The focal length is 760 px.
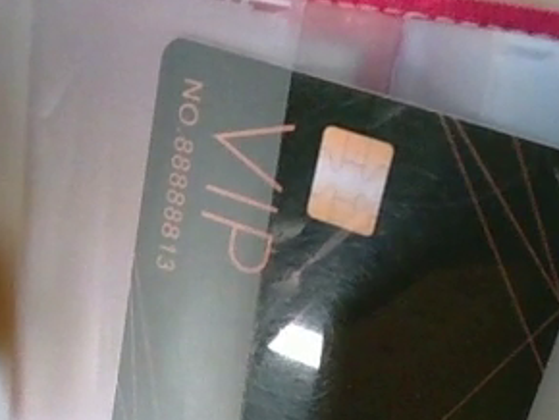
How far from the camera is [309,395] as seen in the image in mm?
99

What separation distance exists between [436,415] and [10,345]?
74mm

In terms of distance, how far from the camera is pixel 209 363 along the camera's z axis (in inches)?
4.22

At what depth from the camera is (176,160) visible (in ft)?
0.347

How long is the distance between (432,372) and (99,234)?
54mm

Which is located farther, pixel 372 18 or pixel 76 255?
pixel 76 255

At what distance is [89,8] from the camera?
0.362 feet

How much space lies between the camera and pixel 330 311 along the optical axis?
0.096m

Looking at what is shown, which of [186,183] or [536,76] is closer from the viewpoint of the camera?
[536,76]

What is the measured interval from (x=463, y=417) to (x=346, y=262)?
2.4 centimetres

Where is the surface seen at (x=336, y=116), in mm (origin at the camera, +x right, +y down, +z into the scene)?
(7, -11, 93)

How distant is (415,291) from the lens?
0.089 m

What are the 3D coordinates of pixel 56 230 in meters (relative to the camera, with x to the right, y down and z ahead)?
(-0.033, 0.003, 0.120)

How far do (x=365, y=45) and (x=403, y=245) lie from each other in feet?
0.079

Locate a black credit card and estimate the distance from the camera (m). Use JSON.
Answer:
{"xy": [403, 363], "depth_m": 0.091}

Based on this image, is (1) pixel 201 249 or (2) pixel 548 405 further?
(1) pixel 201 249

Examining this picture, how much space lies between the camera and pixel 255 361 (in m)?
0.103

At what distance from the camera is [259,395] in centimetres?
10.3
